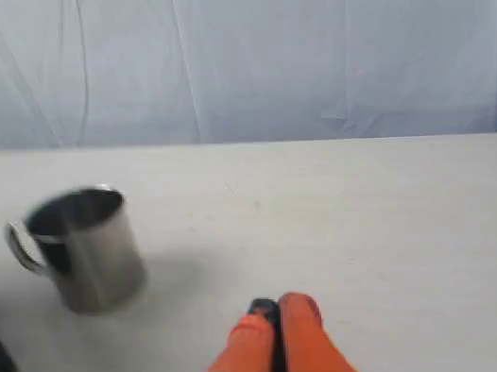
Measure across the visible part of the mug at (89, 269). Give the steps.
Physical size ≈ 11.5 cm
Endpoints: (54, 197), (110, 310)
Size in pixels = √((110 − 54)² + (310 − 197)²) = 126 px
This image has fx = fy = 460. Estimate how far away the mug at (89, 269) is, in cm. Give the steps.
Depth = focal length × physical size ÷ size in pixels = 460 × 11.5 ÷ 126 = 42.0 cm
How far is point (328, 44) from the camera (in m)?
0.709
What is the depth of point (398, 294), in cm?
40.2
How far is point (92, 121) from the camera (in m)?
0.803
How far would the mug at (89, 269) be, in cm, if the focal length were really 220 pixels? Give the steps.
Depth = focal length × physical size ÷ size in pixels = 220 × 11.5 ÷ 126 = 20.1 cm
